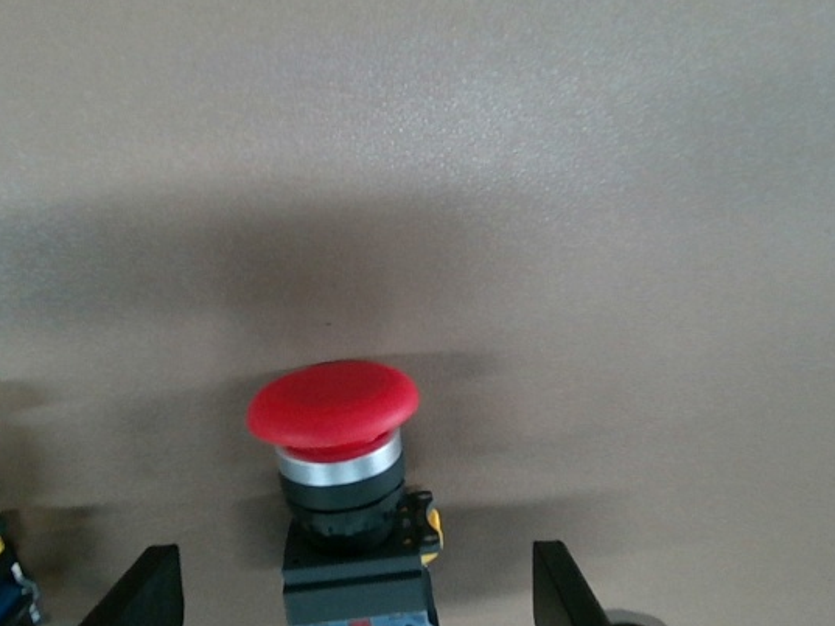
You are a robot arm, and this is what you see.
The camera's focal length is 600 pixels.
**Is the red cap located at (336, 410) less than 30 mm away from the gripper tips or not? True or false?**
false

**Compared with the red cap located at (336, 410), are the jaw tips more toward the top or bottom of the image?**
bottom

